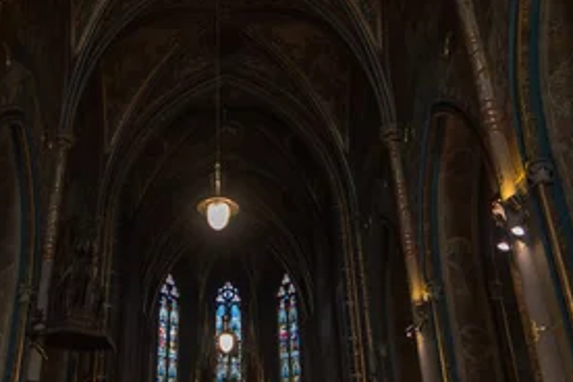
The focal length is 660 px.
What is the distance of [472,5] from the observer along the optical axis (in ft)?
31.1

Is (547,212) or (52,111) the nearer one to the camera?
(547,212)

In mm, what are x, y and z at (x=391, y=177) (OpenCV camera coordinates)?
(2247, -300, 14560)

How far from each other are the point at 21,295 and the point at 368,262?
27.0 ft

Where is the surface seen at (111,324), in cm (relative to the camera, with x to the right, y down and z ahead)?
(-514, 389, 1910)

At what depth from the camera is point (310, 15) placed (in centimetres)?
1614

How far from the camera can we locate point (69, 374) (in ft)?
50.4

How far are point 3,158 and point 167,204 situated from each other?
13307 millimetres

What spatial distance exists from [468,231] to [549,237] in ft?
15.8

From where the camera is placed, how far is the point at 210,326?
3050 centimetres

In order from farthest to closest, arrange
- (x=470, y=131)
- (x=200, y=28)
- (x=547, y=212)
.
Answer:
1. (x=200, y=28)
2. (x=470, y=131)
3. (x=547, y=212)

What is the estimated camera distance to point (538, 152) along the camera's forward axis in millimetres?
7805

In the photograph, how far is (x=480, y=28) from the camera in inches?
369

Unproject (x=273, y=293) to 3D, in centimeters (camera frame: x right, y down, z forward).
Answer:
(-70, 483, 3133)

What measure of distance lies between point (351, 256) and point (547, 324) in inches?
379

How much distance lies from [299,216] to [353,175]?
316 inches

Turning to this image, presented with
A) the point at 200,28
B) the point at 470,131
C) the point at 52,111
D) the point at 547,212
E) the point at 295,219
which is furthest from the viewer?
the point at 295,219

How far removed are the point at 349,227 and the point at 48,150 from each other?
801cm

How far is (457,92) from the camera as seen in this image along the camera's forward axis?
10609mm

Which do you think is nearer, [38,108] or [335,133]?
[38,108]

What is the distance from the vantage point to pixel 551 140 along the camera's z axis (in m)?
7.90

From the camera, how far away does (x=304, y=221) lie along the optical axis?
25.6 meters
